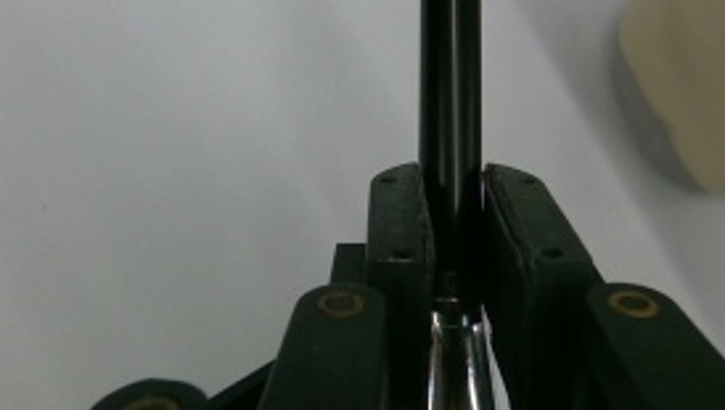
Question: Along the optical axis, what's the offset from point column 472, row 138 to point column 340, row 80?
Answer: 9.5 centimetres.

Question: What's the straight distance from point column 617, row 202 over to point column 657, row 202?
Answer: 1.4 centimetres.

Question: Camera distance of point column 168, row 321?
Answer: 17.3 centimetres.

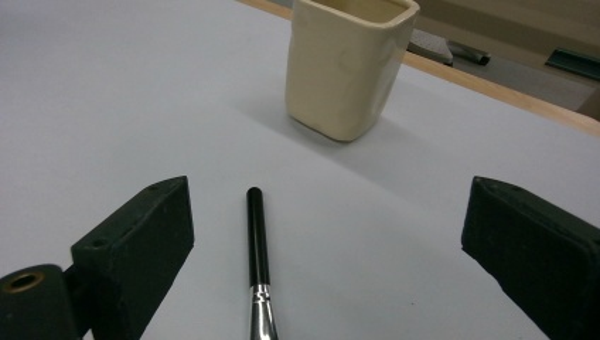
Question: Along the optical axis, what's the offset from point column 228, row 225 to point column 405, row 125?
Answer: 10.4 centimetres.

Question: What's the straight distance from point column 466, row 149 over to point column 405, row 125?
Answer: 6.0 centimetres.

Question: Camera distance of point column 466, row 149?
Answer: 29.0 centimetres.

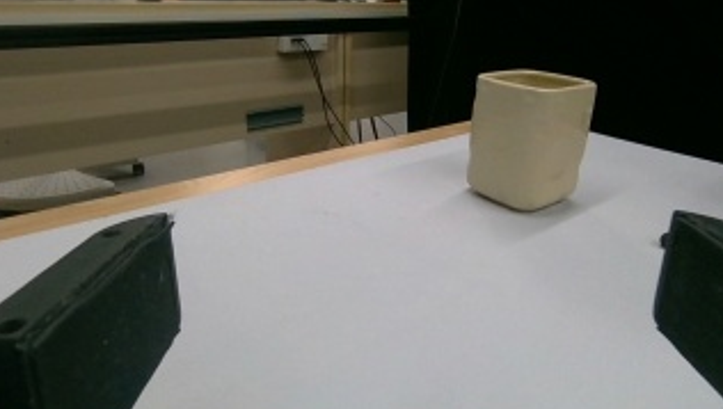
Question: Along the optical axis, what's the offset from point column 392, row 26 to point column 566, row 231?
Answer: -112.0 centimetres.

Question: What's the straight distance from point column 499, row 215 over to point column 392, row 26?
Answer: 122.9 centimetres.

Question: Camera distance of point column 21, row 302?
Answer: 6.1 centimetres.

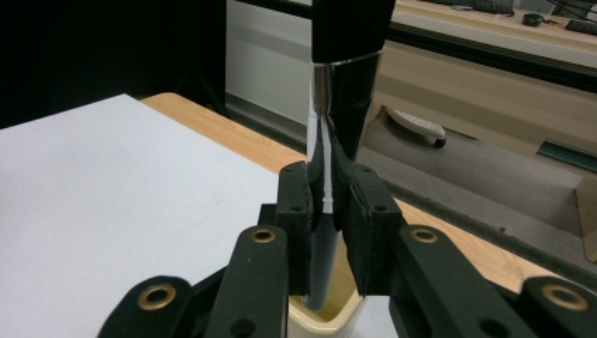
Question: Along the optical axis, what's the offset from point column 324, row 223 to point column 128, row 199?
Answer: 28.4 centimetres.

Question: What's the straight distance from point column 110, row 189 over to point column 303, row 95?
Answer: 131.0 centimetres.

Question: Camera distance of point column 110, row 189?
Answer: 38.4 centimetres.

